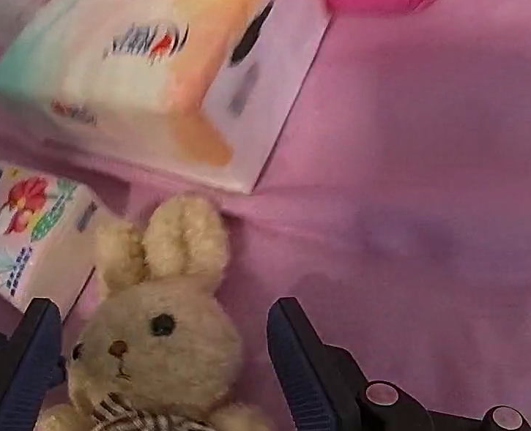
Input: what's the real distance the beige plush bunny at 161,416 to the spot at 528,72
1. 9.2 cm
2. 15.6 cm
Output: 2
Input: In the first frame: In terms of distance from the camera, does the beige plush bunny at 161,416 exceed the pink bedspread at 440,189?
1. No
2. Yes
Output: 1
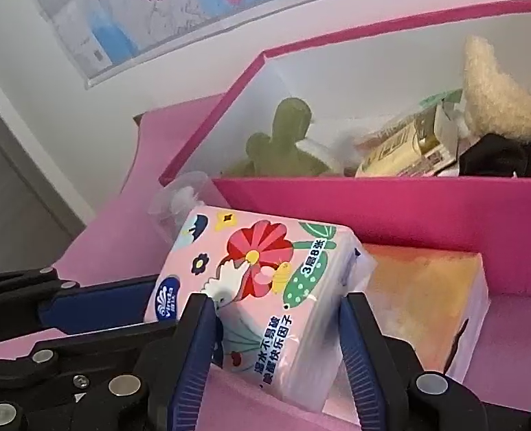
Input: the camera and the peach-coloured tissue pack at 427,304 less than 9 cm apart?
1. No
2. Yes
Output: 1
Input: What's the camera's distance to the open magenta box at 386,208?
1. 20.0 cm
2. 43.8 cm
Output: 1
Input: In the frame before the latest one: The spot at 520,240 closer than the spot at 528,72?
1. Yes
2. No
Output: 1
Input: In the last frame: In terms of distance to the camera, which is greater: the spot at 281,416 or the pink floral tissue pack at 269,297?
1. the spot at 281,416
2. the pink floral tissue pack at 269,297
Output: 1
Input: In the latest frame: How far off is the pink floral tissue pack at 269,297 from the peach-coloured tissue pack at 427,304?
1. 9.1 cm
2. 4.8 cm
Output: 1
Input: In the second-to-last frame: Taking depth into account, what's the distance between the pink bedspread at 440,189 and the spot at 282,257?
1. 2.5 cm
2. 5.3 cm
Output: 2
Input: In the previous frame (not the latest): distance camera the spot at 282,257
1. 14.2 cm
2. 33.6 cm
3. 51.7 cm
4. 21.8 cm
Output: 1
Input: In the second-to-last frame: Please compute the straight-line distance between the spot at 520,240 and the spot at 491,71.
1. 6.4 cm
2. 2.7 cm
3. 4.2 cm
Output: 1
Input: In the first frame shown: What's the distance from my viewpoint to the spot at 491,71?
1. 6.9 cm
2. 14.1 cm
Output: 2
